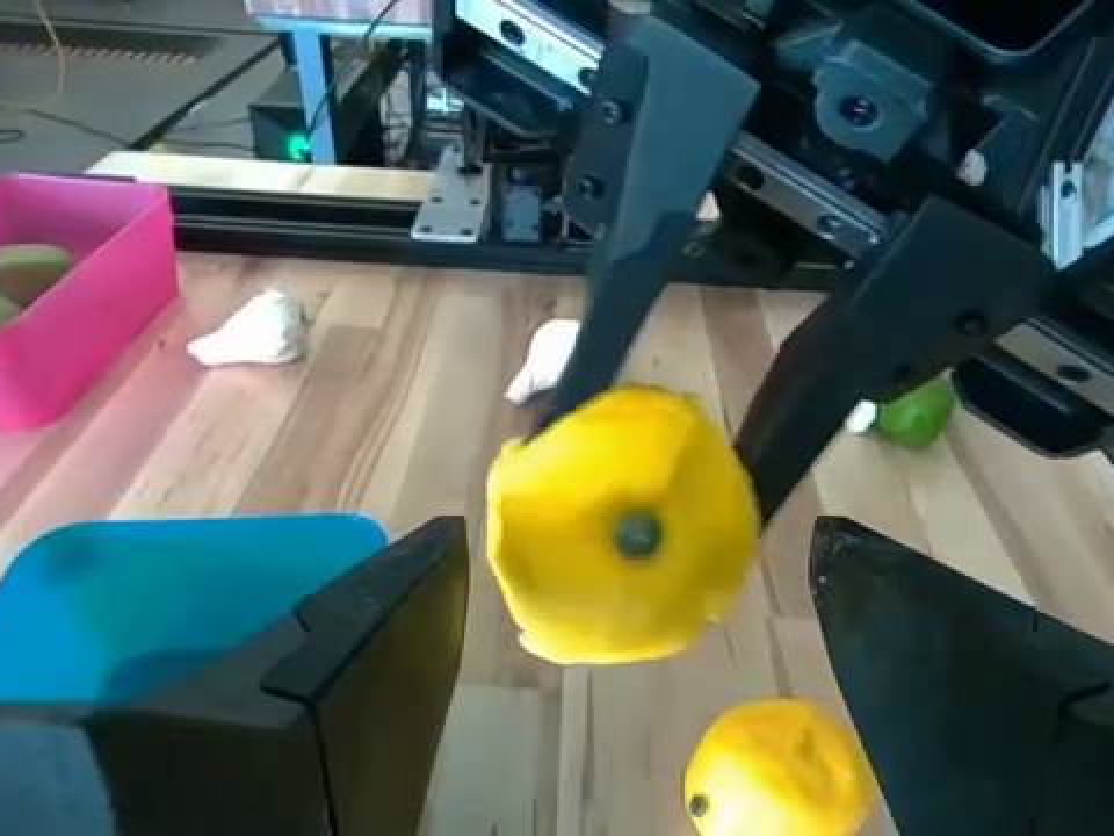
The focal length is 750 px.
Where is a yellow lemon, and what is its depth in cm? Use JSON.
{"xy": [625, 521], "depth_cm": 10.8}
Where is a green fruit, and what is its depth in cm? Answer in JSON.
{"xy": [913, 416], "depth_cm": 41.7}
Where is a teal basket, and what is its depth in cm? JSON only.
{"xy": [128, 600], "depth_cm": 28.5}
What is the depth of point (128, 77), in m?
3.49
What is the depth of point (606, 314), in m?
0.13
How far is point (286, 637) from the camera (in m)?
0.07
